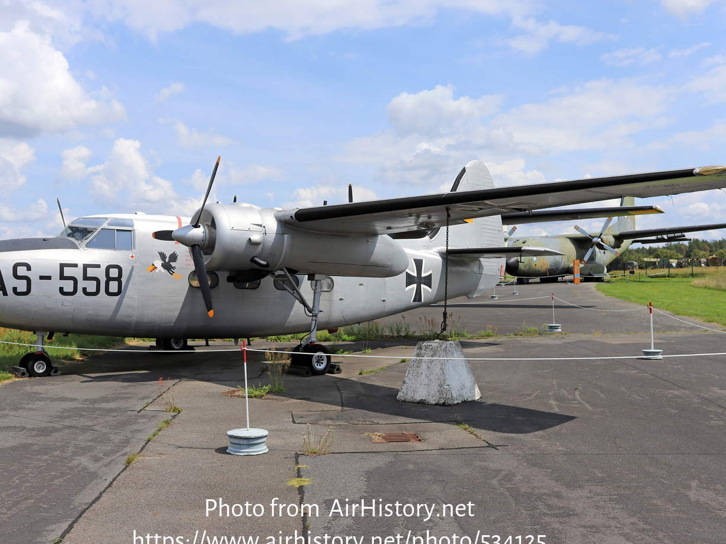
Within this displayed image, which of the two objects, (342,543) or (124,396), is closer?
(342,543)

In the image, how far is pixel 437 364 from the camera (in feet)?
29.5

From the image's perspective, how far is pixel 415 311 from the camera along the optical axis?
31.0 metres

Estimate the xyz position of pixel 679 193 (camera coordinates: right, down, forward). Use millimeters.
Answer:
(4765, -1183, 8385)

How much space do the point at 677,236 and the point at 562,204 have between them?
3905cm

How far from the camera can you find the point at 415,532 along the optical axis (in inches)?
164

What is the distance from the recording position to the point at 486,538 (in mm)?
4098

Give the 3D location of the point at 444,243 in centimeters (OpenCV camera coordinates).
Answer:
(259, -92, 1738)

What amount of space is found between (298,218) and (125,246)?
4009 millimetres

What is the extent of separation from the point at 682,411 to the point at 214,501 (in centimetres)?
712

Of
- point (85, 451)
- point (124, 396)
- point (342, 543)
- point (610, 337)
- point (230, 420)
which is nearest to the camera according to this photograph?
point (342, 543)

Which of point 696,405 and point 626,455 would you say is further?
point 696,405

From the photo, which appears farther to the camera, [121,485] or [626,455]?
[626,455]

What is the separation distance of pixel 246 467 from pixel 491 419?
3899mm

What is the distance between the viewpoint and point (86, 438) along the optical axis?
666 cm

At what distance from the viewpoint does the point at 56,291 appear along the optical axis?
10682 mm

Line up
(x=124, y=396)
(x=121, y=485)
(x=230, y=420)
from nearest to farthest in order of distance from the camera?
(x=121, y=485), (x=230, y=420), (x=124, y=396)

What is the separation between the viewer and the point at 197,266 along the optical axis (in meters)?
10.8

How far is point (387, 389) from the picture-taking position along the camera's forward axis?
1040 cm

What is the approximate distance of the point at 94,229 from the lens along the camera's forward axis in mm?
11349

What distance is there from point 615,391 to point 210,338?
8.43 metres

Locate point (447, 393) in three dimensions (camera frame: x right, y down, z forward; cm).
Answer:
(138, 199, 893)

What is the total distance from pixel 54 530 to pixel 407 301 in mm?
12257
